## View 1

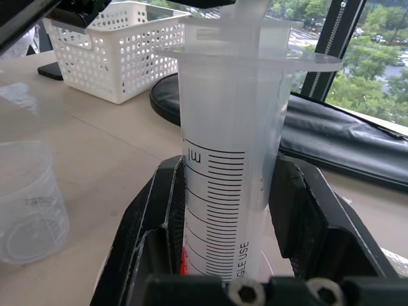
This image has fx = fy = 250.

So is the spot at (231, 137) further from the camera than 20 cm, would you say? No
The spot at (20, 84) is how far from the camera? About 49.0 cm
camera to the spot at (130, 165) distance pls About 33.0 cm
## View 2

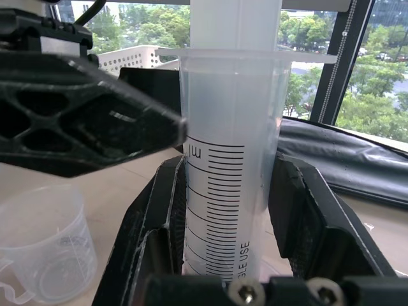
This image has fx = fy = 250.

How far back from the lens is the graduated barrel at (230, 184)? About 8.5 cm
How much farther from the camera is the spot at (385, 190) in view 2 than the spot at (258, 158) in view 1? 23.9 cm
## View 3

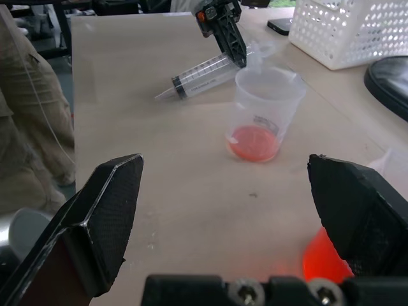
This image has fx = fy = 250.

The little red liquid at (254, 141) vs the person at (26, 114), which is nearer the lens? The little red liquid
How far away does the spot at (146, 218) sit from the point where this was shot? About 23.6 cm
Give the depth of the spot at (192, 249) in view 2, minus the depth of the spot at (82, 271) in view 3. 4.0 cm
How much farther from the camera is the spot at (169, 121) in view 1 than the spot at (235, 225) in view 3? 18.4 cm
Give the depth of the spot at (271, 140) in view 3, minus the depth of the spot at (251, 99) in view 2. 20.8 cm
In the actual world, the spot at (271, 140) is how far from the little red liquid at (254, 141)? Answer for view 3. About 1.9 cm
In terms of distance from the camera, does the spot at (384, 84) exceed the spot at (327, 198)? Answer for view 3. Yes
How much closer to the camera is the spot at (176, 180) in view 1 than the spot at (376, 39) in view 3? 36.5 cm
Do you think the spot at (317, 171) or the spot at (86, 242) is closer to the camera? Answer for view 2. The spot at (317, 171)
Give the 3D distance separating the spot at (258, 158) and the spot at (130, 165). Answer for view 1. About 27.1 cm
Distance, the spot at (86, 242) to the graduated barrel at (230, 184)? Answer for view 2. About 19.9 cm
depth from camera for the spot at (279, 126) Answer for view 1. About 8.5 cm
